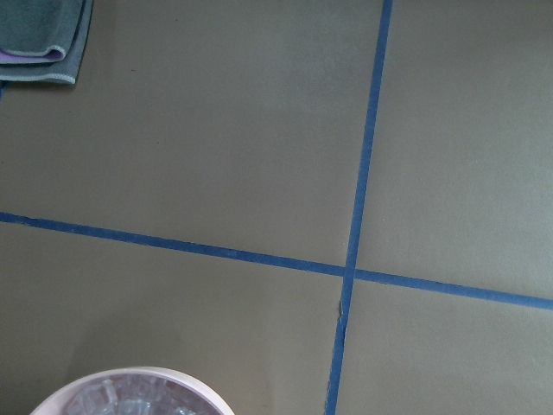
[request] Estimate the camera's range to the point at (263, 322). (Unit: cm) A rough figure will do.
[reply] 40
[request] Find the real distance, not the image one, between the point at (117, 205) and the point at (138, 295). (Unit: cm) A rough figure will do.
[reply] 10
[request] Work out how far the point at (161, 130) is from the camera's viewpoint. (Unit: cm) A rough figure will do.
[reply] 43
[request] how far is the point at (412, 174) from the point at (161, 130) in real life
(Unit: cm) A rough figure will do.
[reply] 27
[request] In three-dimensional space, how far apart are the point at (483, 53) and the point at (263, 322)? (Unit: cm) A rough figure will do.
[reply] 37
